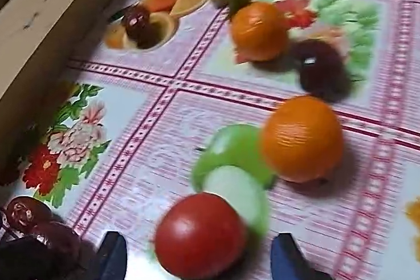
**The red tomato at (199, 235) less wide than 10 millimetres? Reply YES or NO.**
NO

